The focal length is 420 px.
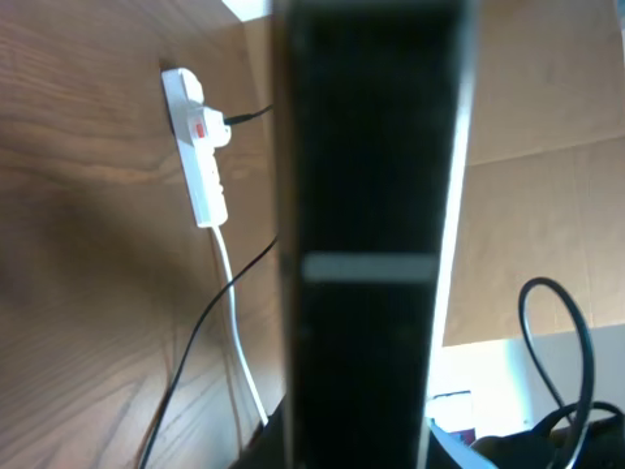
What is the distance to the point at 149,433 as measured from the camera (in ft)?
1.345

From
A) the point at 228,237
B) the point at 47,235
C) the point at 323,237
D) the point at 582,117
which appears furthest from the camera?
the point at 582,117

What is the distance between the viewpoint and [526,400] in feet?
9.025

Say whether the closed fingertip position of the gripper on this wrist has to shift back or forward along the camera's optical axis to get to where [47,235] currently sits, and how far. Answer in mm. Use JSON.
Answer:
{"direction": "forward", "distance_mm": 244}

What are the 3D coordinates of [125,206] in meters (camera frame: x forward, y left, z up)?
(0.440, 0.185, 0.028)

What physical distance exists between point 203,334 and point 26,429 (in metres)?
0.263

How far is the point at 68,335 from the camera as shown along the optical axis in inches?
13.40

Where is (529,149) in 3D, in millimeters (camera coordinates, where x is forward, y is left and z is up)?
(867, -466, 183)

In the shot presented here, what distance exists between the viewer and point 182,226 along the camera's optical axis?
1.799 ft

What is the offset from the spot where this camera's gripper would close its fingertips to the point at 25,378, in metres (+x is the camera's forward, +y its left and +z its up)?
(0.204, 0.199, -0.063)

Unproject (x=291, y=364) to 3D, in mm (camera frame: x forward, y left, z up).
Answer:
(57, 3, -17)

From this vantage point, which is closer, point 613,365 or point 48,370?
point 48,370

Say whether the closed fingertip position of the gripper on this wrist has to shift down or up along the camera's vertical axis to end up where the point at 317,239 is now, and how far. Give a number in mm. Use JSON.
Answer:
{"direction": "up", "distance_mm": 33}

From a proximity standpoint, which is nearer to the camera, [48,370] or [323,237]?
[323,237]

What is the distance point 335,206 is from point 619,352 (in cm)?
391.3

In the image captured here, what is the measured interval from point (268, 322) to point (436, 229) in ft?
2.557

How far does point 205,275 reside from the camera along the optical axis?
0.584 m

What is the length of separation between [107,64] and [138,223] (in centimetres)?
16.7

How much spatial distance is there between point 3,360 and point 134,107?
0.981 ft

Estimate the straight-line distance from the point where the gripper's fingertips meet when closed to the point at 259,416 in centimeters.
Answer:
64.2

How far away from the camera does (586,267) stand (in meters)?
0.862

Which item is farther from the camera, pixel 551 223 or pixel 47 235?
pixel 551 223

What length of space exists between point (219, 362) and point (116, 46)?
0.398m

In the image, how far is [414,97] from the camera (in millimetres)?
43

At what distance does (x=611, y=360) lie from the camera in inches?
120.15

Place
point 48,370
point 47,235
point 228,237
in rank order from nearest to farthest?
point 48,370 → point 47,235 → point 228,237

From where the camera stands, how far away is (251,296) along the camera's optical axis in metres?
0.743
